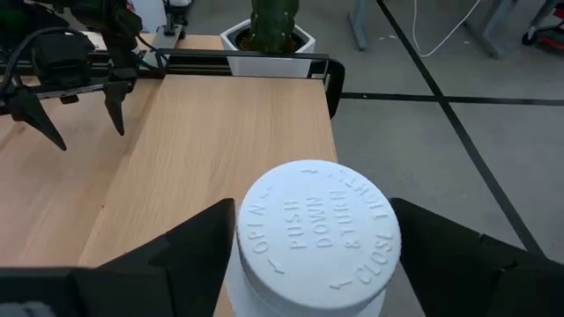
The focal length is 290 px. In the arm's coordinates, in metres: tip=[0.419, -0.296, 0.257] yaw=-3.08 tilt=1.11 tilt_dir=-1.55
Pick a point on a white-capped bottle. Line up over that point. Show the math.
White-capped bottle: at (317, 231)
Going straight down, the gripper lands at: (310, 209)
Gap right in the image ≈ -0.001 m
Gap up in the image ≈ -0.019 m
Image right, in the arm's axes = (cos(yaw), sin(yaw)) = (cos(-3.08), sin(-3.08)) = (-0.998, -0.062)
Image up, in the arm's axes = (-sin(yaw), cos(yaw)) = (0.062, -0.998)
Move = gap right * image right + gap up * image up = -0.001 * (-0.998, -0.062) + (-0.019) * (0.062, -0.998) = (0.000, 0.019) m
Target = tip + move = (0.419, -0.296) + (0.000, 0.019) = (0.419, -0.277) m
Distance to move = sqrt(0.000^2 + 0.019^2) = 0.019 m
Lined up before the move (within 0.02 m)? 0.019 < 0.02, so yes
